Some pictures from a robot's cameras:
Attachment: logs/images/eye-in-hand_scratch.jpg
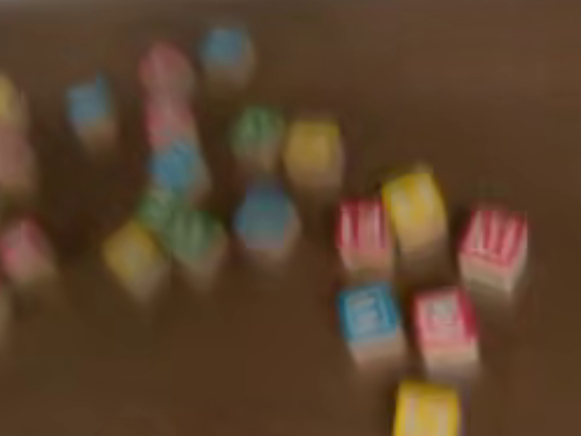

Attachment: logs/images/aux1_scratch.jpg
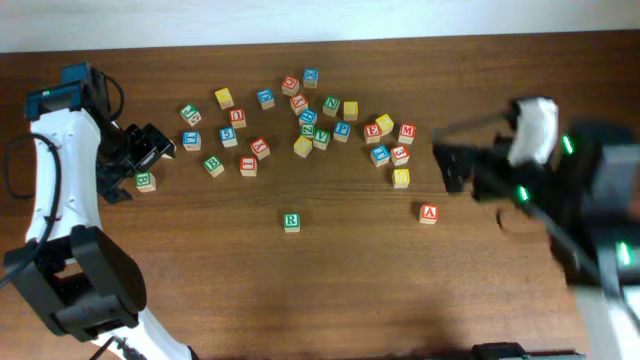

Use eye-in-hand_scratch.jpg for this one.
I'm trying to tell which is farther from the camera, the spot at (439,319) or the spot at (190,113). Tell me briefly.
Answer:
My answer is the spot at (190,113).
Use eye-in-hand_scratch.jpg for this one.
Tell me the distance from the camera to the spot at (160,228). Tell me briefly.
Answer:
It's about 502 millimetres away.
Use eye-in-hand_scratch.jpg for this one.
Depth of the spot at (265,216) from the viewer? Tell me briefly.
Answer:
482 millimetres from the camera.
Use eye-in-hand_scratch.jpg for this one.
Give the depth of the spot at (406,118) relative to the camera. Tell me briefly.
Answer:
Depth: 526 millimetres.
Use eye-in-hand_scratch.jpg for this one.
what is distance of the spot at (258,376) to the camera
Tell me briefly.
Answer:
I'd estimate 464 millimetres.
